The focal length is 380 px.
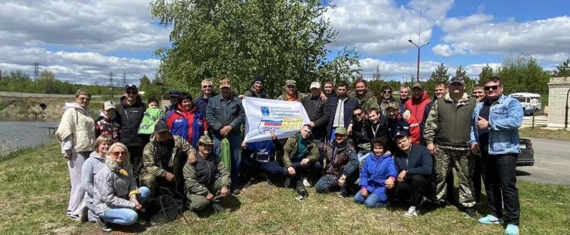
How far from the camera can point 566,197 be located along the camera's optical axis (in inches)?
263

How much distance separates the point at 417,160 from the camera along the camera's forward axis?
224 inches

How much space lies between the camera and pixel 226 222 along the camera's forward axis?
542 cm

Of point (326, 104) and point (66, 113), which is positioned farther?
point (326, 104)

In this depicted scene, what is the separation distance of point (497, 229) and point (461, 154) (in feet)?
3.53

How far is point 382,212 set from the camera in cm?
571

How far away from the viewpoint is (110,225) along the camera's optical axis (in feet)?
16.9

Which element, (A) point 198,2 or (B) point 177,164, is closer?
(B) point 177,164

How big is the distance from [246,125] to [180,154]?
57.5 inches

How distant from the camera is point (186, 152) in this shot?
598 cm

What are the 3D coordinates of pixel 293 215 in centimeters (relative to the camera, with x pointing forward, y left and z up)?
(566, -13, -148)

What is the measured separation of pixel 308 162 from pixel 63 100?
74410 mm

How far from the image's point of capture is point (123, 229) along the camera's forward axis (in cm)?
511

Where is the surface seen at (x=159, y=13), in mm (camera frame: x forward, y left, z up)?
(18131, 6063, 5031)

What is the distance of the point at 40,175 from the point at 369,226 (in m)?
7.86

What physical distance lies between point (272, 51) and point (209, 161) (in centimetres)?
524

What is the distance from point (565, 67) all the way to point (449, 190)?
46.9 m

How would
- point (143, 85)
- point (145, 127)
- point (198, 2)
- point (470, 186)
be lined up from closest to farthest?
point (470, 186), point (145, 127), point (198, 2), point (143, 85)

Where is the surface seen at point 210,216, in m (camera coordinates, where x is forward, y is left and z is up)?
(5.65, 1.12, -1.48)

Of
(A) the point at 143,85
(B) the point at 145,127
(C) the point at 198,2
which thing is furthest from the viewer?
(A) the point at 143,85

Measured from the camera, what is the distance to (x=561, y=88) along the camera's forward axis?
2454cm

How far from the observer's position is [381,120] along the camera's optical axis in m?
6.41
